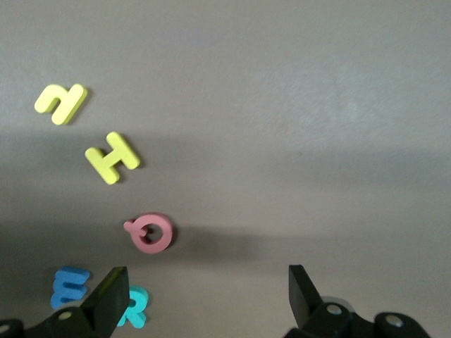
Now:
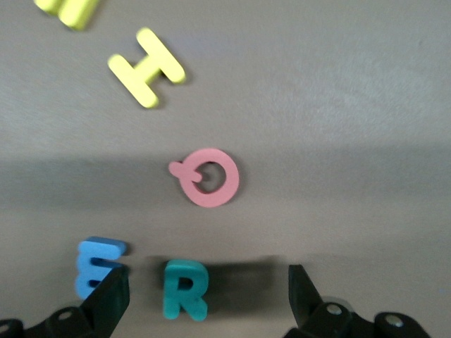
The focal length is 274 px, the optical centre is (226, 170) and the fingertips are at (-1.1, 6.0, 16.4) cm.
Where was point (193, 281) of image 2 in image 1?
[136, 301]
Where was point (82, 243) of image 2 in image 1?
[57, 272]
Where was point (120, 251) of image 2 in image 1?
[85, 278]
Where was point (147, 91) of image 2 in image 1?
[110, 173]
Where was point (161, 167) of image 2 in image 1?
[117, 224]
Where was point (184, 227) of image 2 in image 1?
[133, 264]
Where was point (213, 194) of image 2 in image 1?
[154, 244]
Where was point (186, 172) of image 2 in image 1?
[135, 229]
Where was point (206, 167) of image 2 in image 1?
[151, 225]
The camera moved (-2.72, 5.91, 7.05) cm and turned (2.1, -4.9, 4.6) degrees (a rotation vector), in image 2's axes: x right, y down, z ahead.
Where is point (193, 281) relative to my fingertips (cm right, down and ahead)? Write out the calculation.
Same point in image 1: (136, 301)
Lens distortion: small
Corrected for the turn = (136, 301) rotated by (-2.1, 4.9, -4.6) degrees = (171, 316)
Parallax in y = 316 − 281 = 35 px
Pixels from centre = 316 − 170 = 146 px
Depth = (focal length × move down − pixels from centre × move ahead) / parallax = (274 × 5.91 − 146 × 7.05) / 35 = (1619.34 − 1029.3) / 35 = 590.04 / 35 = 16.9 cm
Right of the camera ≈ -2.1 cm
Down from the camera ≈ 7.0 cm
Offset = (right, down, depth) − fingertips = (-2.1, 7.0, 16.9) − (-1.1, 6.0, 16.4) = (-1.0, 1.0, 0.5) cm
Between the fingers? maybe
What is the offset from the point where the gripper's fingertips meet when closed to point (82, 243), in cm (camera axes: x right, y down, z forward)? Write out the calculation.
Same point in image 1: (57, 272)
Lens distortion: small
Corrected for the turn = (57, 272) rotated by (-2.1, 4.9, -4.6) degrees = (94, 291)
Parallax in y = 291 − 243 = 48 px
Pixels from centre = 291 − 170 = 121 px
Depth = (focal length × move down − pixels from centre × move ahead) / parallax = (274 × 5.91 − 121 × 7.05) / 48 = (1619.34 − 853.05) / 48 = 766.29 / 48 = 16.0 cm
Right of the camera = (x − centre x) × depth / focal length = (82 − 226) × 16.0 / 274 = -8.4 cm
Down from the camera = (y − centre y) × depth / focal length = (243 − 170) × 16.0 / 274 = 4.3 cm
Offset = (right, down, depth) − fingertips = (-8.4, 4.3, 16.0) − (-1.1, 6.0, 16.4) = (-7.3, -1.7, -0.4) cm
Between the fingers? no
